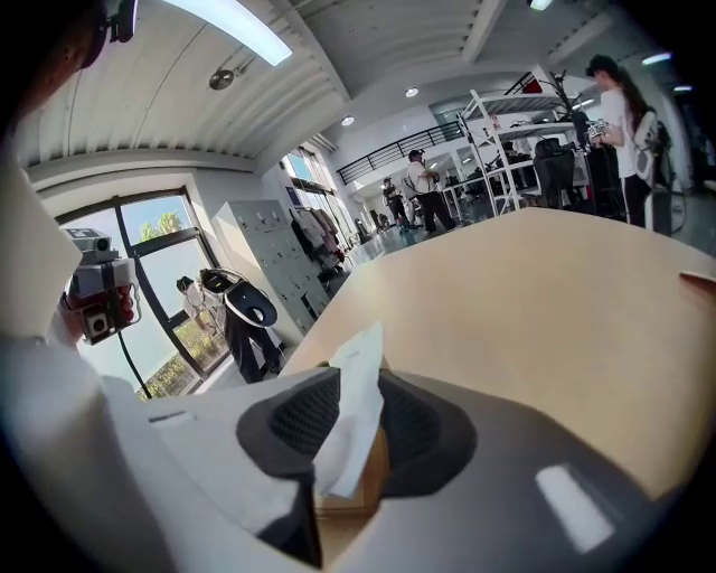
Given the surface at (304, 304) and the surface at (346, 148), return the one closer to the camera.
The surface at (304, 304)
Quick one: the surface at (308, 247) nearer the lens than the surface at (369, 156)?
Yep
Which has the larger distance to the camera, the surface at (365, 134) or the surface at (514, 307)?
The surface at (365, 134)
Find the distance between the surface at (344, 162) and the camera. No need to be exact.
4.9 m
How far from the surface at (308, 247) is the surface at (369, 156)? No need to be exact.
4.1 m
